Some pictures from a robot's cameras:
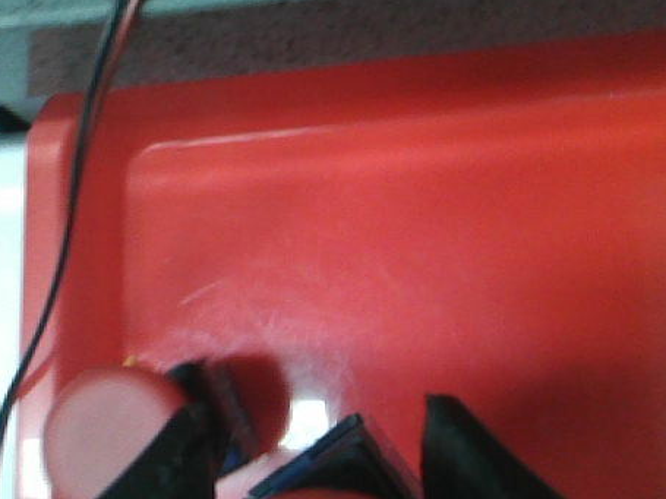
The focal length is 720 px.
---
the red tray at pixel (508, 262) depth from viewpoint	0.246m
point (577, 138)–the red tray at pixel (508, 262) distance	0.050m
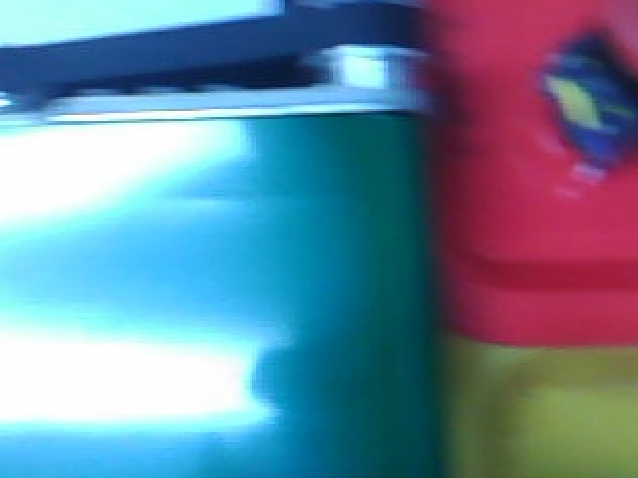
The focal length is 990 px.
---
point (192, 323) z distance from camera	0.212m
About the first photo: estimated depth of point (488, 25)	0.196m
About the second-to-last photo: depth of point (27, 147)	0.241m
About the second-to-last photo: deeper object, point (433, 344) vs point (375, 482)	point (433, 344)
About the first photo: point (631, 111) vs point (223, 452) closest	point (223, 452)
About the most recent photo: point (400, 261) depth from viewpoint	0.213m
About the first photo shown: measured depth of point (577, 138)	0.252m
